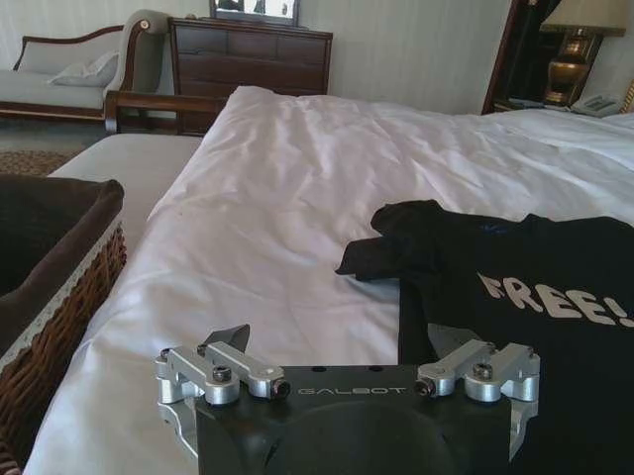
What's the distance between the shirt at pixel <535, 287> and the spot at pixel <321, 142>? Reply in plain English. ~59.2 cm
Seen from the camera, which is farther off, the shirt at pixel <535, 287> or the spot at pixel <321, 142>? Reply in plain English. the spot at pixel <321, 142>
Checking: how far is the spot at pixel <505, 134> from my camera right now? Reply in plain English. The camera is 139.2 cm from the spot at pixel <505, 134>.
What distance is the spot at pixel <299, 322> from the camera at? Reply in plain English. 36.5 cm from the camera.
